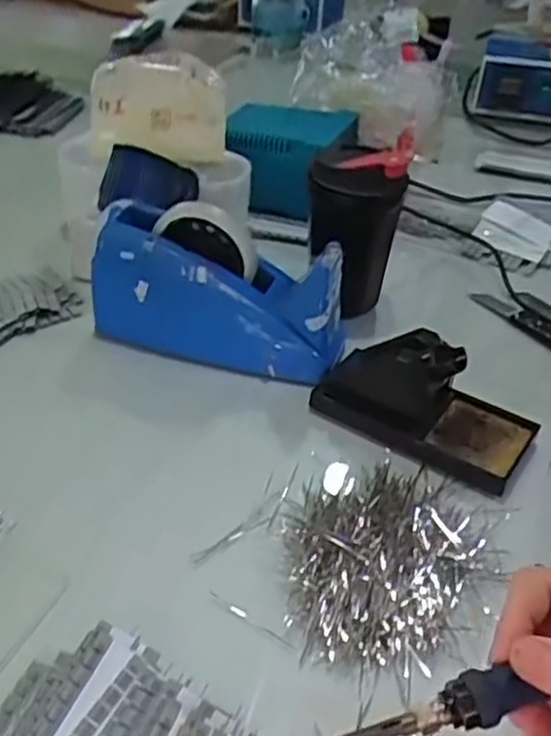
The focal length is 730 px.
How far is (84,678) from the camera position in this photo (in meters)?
0.368

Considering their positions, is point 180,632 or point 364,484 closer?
point 180,632

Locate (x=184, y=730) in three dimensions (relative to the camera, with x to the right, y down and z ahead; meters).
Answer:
(-0.046, 0.184, 0.362)

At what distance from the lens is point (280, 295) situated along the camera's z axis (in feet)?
1.929

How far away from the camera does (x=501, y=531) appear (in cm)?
49.5

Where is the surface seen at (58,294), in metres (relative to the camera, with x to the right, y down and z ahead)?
(-0.201, -0.068, 0.673)

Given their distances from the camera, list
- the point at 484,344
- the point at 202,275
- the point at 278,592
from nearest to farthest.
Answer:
the point at 278,592
the point at 202,275
the point at 484,344

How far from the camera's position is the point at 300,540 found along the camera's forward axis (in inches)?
18.37

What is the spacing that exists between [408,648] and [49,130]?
2.661 ft

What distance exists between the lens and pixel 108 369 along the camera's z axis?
0.588m

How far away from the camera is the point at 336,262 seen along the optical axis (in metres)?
0.575

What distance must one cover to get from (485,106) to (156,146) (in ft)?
1.737

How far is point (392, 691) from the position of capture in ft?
1.318

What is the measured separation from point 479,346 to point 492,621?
329mm

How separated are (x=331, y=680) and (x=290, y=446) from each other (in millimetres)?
185

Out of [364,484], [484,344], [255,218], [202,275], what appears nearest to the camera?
[364,484]

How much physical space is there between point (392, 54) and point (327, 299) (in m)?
0.316

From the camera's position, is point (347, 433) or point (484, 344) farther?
point (484, 344)

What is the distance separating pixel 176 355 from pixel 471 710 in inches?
15.62

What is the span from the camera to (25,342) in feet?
2.030

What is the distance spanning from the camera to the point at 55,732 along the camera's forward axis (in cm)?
34.6

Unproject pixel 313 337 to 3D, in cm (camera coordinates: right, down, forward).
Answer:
(3.0, -2.5, 59.0)
